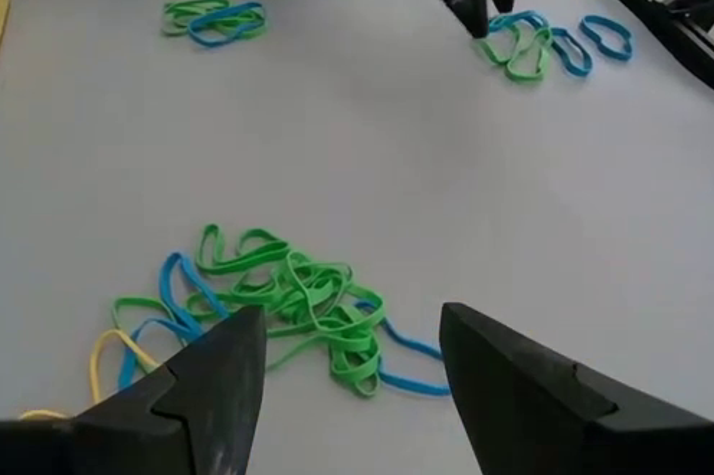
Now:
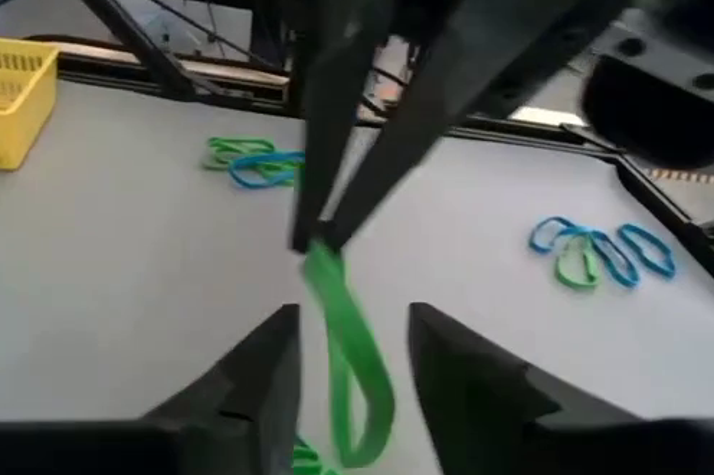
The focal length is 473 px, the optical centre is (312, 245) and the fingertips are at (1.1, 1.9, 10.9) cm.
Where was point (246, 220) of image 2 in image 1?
[212, 85]
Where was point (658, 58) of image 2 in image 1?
out of view
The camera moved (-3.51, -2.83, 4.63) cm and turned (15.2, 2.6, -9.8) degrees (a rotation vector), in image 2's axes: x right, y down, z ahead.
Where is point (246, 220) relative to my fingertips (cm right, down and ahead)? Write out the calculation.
Same point in image 1: (212, 85)
Lens distortion: small
With the camera's turn undone = (212, 85) rotated by (-15.2, -2.6, 9.8) degrees = (213, 199)
Parallax in x = 213 - 246 = -33 px
Pixels from centre = 213 - 312 = -99 px
Depth = (focal length * move right - pixels from centre * move ahead) / parallax = (473 * (-3.51) - (-99) * 4.63) / (-33) = (-1660.23 - (-458.37)) / (-33) = -1201.86 / (-33) = 36.4 cm
Right of the camera = (x - centre x) * depth / focal length = (246 - 312) * 36.4 / 473 = -5.1 cm
Down from the camera = (y - centre y) * depth / focal length = (220 - 245) * 36.4 / 473 = -1.9 cm
Offset = (right, down, depth) - fingertips = (-5.1, -1.9, 36.4) - (1.1, 1.9, 10.9) = (-6.2, -3.8, 25.5) cm
Between the fingers? no
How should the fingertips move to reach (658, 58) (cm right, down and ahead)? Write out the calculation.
Same point in image 1: out of view, so can't triangulate
Estimated depth ≈ 11.0 cm
Right of the camera ≈ 8.2 cm
Down from the camera ≈ -4.4 cm
Offset = (right, down, depth) - fingertips = (8.2, -4.4, 11.0) - (1.1, 1.9, 10.9) = (7.1, -6.3, 0.1) cm
Between the fingers? no
